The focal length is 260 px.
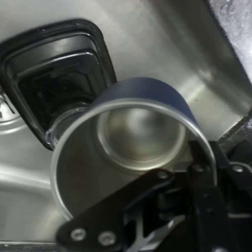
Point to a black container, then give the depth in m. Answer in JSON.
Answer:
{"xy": [57, 69], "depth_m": 0.323}

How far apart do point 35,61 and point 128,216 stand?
0.886ft

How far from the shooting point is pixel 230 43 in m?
0.256

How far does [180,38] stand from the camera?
1.335 feet

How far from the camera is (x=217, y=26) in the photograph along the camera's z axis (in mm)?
235

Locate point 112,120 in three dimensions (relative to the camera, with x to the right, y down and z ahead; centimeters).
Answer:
(-1.1, -0.5, 22.0)

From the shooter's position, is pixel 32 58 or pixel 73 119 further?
pixel 73 119

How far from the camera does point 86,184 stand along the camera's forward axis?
0.184 meters

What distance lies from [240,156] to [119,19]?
0.988 ft

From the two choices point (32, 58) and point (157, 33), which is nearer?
point (32, 58)

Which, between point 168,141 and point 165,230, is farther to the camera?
point 168,141

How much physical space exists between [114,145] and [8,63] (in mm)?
181

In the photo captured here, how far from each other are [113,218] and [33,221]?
43.8 centimetres

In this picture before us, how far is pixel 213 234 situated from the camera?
0.073m

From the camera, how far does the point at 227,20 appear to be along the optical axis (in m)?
0.235

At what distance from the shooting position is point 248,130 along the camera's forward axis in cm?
41.7

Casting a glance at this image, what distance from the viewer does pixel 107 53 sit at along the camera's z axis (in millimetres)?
371

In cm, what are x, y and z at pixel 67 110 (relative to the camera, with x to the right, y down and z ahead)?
(-7.6, -2.1, 35.7)
